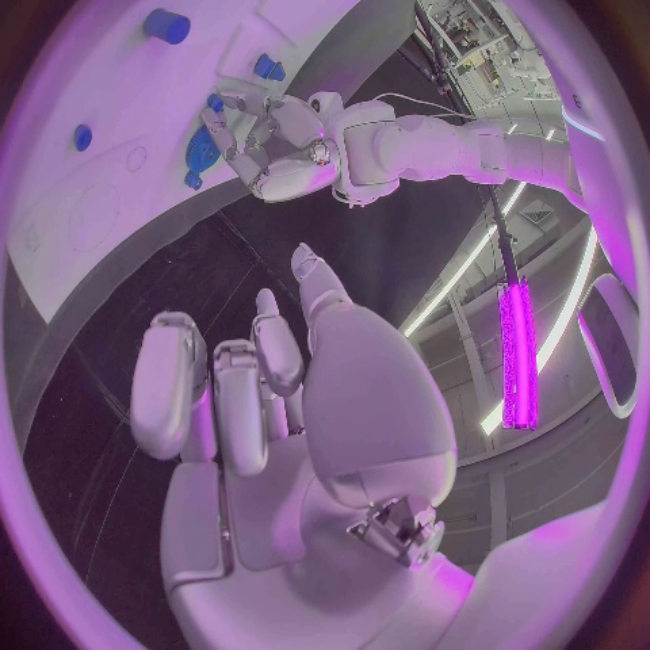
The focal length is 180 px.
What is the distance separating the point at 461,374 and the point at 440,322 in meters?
0.750

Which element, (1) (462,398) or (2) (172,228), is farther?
(1) (462,398)

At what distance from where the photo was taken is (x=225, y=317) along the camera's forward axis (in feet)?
2.527

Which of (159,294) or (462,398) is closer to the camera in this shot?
(159,294)

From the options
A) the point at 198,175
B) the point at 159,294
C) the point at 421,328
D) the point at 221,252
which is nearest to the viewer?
the point at 198,175

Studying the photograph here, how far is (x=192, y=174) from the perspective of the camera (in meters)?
0.184

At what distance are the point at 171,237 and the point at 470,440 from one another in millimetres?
2886

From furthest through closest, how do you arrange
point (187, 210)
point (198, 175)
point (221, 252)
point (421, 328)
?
1. point (421, 328)
2. point (221, 252)
3. point (187, 210)
4. point (198, 175)

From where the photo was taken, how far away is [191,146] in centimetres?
15.0

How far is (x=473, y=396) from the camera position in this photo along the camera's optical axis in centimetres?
183.0

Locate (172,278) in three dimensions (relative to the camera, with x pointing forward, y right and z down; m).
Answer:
(0.615, -0.612, -0.155)

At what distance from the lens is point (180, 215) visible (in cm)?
23.4

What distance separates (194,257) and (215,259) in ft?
0.368

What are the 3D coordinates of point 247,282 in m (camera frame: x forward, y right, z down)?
(0.908, -0.373, -0.176)

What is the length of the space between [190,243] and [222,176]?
606 mm

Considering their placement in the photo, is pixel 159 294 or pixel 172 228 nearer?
pixel 172 228

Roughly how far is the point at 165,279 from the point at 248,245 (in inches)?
19.14

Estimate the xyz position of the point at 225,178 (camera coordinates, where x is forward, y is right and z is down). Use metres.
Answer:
(0.280, -0.177, -0.224)

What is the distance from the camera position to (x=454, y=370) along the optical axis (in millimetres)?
2171

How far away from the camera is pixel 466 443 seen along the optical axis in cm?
166.9

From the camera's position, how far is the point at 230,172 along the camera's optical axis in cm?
28.2

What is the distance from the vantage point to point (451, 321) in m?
2.381

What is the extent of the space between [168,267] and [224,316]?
0.307 metres
